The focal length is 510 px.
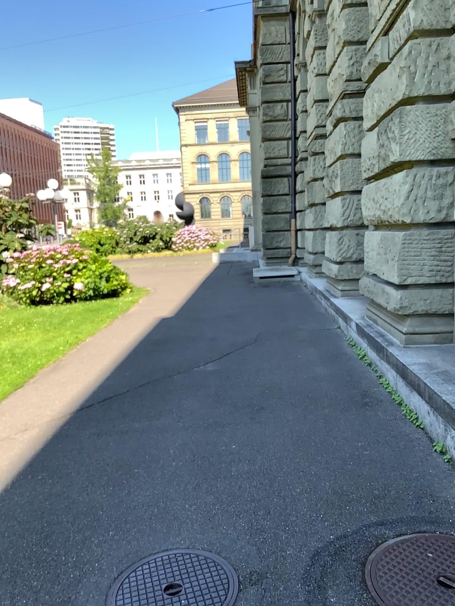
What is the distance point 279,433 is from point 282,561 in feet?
4.58

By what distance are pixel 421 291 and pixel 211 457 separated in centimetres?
229

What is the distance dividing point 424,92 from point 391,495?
320 cm

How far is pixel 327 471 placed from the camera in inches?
119

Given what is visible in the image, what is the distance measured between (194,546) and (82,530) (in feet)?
1.98

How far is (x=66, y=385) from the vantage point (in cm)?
494

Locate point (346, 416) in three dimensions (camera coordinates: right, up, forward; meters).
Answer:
(0.90, -0.91, 3.84)

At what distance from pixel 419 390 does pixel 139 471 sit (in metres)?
2.04

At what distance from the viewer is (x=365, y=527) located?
8.02ft

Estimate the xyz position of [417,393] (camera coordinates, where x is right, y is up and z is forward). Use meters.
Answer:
(1.39, -0.71, 3.71)

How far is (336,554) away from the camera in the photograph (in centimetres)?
226

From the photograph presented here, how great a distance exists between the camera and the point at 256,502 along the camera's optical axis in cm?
275

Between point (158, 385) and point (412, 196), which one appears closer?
point (412, 196)

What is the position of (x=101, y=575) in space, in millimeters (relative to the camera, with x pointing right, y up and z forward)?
(-555, -1242, 2262)

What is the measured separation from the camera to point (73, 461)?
3.35 metres

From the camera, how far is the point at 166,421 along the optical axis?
3.97m

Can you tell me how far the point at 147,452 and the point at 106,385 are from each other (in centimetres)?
163

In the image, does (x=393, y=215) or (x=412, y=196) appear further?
(x=393, y=215)

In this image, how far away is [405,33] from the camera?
4383mm

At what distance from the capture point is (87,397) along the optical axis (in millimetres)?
4648
